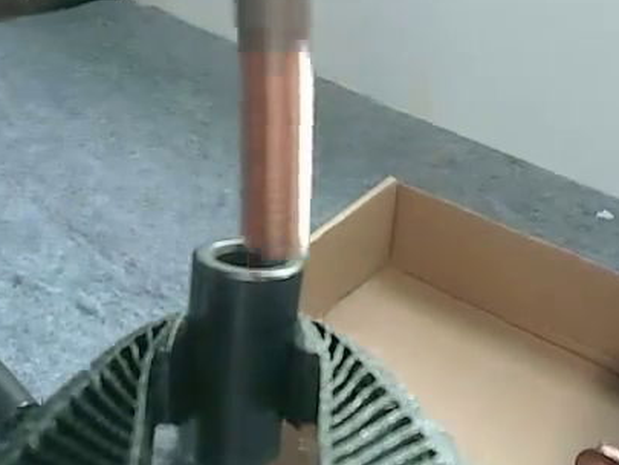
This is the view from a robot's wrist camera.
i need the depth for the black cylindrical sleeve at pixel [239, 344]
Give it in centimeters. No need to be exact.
11

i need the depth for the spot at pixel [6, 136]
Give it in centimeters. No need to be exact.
45

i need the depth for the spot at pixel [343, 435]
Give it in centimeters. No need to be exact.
9

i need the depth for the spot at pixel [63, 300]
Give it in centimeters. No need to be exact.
32

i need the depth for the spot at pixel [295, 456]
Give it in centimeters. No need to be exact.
23

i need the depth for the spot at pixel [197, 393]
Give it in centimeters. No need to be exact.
11

